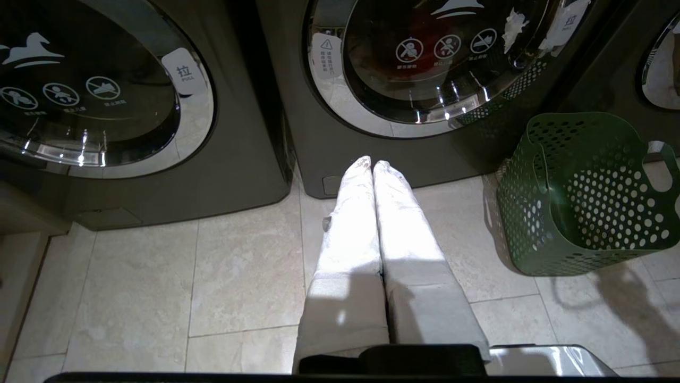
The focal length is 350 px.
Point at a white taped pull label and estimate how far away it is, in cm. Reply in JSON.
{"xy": [326, 55], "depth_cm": 65.2}
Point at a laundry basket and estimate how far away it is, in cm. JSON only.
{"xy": [588, 218], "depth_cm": 98.2}
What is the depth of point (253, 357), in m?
0.93
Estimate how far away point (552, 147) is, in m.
1.00
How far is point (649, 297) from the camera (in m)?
0.94
